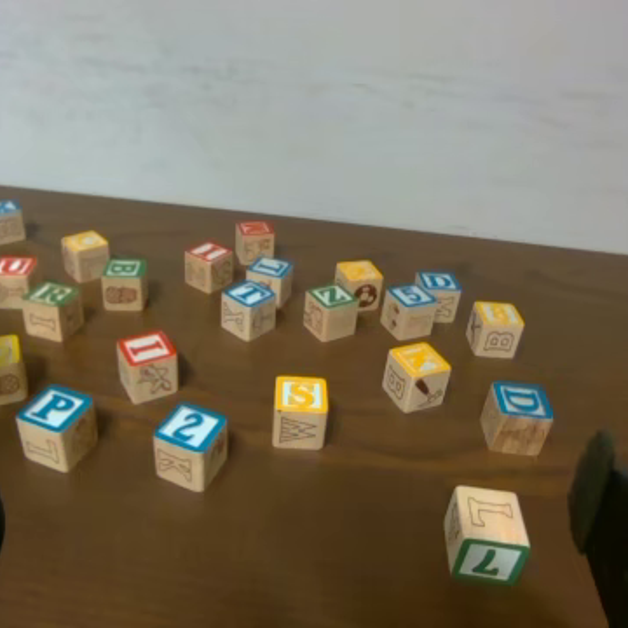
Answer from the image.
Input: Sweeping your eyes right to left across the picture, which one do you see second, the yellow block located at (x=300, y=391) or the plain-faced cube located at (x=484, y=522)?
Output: The yellow block.
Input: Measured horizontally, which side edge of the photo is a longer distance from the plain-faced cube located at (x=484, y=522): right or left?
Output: Left.
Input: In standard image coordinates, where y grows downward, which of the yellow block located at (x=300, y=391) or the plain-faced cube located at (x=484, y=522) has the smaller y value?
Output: The yellow block.
